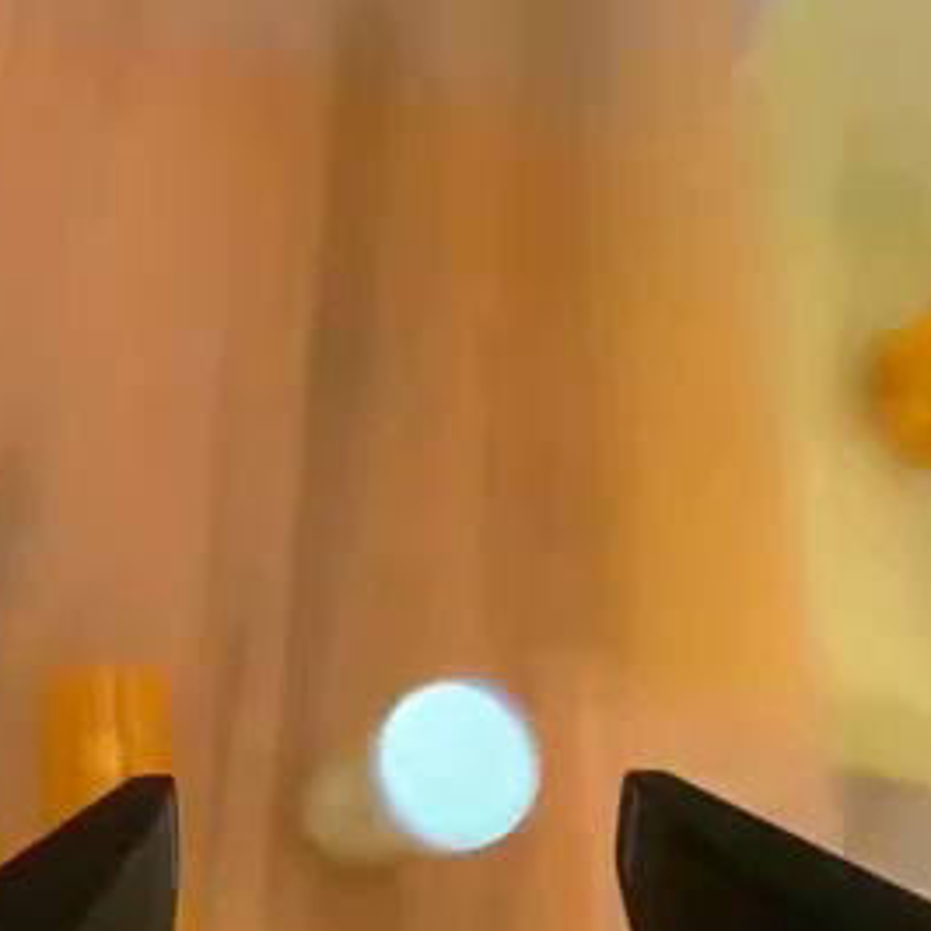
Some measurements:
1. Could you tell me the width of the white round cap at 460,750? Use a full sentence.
In reality, the white round cap at 460,750 is 25 millimetres wide.
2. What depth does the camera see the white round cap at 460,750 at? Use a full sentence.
In camera coordinates, the white round cap at 460,750 has a depth of 169 millimetres.
